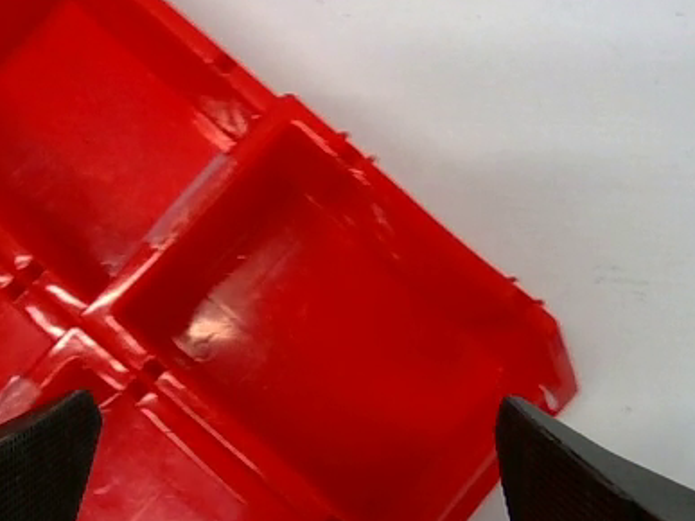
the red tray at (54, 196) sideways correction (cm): left 12.9
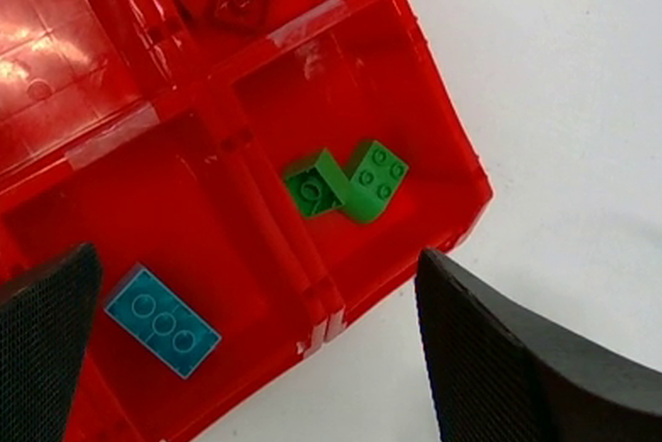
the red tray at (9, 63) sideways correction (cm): left 14.3
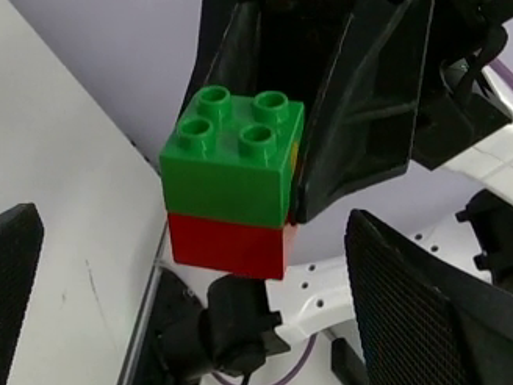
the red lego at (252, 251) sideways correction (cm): right 1.6
